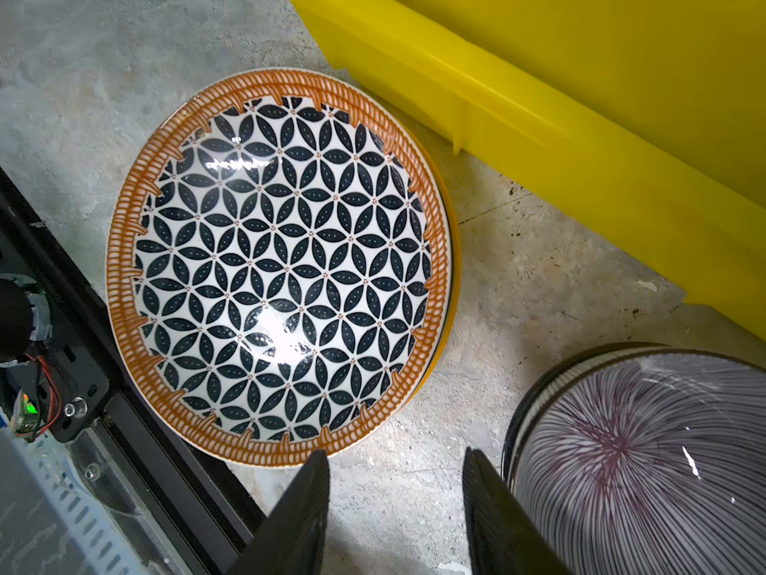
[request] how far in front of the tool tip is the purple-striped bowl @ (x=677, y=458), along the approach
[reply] Approx. 35 mm.
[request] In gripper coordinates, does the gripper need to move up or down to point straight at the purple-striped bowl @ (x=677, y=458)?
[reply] Move the gripper down.
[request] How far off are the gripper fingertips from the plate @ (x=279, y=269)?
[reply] About 149 mm straight-line.
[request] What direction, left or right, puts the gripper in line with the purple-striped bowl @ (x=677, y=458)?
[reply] It's right for the purple-striped bowl @ (x=677, y=458).
